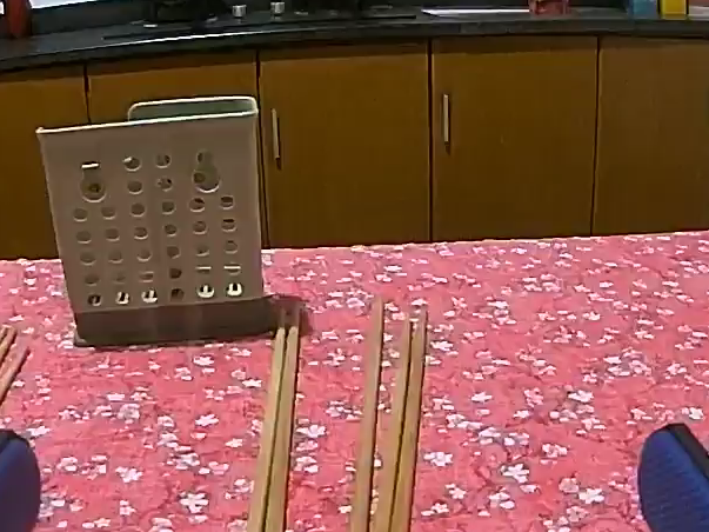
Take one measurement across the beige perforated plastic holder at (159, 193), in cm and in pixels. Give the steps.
Real size ≈ 12.8 cm
Edges: (55, 230), (259, 214)
Size in the image = √((259 − 55)² + (230 − 214)²) = 205 px
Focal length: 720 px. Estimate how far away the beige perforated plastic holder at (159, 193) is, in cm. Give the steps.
Depth = focal length × real size / size in the image = 720 × 12.8 / 205 = 45.0 cm
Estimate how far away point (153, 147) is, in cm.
41.0
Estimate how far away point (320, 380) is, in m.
0.403
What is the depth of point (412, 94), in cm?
158.0
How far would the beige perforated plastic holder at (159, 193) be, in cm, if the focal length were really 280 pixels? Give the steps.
Depth = focal length × real size / size in the image = 280 × 12.8 / 205 = 17.5 cm
